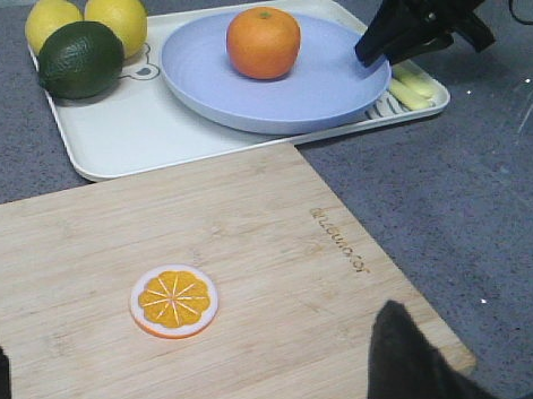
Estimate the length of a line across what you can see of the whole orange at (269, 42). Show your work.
Real span: about 7.0 cm
Edges: (226, 42), (299, 42)
Apparent span = 299 - 226 = 73 px
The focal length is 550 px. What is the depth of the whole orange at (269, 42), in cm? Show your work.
Distance = focal length * real span / apparent span = 550 * 7.0 / 73 = 52.7 cm
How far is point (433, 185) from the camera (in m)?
0.471
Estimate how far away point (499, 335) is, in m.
0.368
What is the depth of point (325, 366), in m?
0.330
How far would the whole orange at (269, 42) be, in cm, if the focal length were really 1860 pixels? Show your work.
Distance = focal length * real span / apparent span = 1860 * 7.0 / 73 = 178.4 cm
